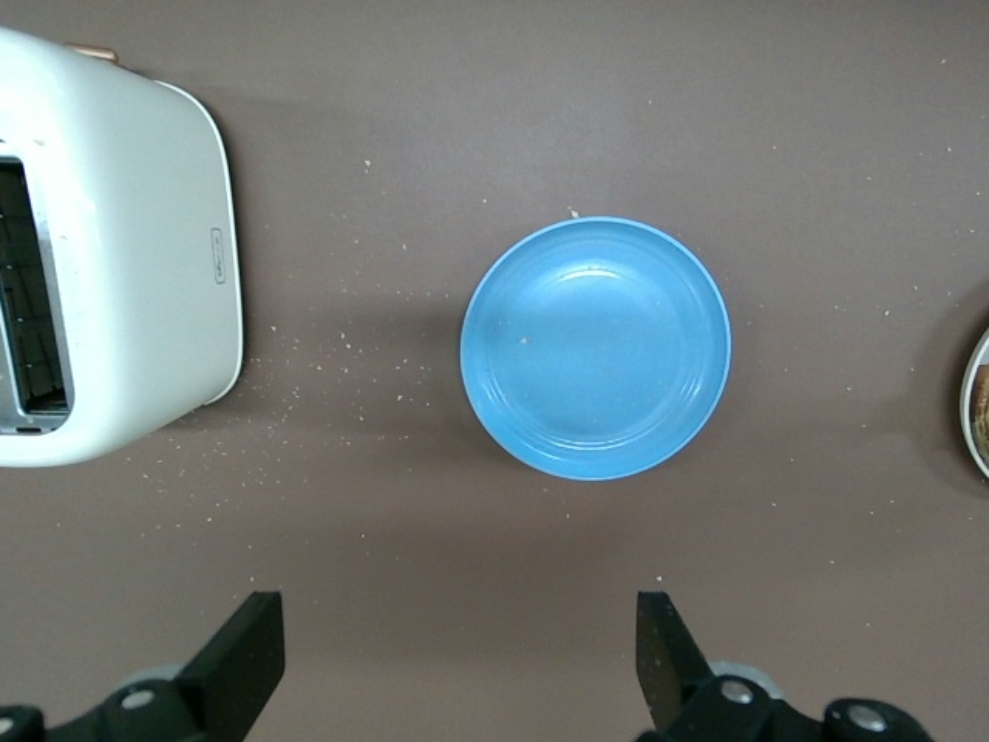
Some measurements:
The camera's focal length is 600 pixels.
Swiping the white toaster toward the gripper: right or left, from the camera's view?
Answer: right
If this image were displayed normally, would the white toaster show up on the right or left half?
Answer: left
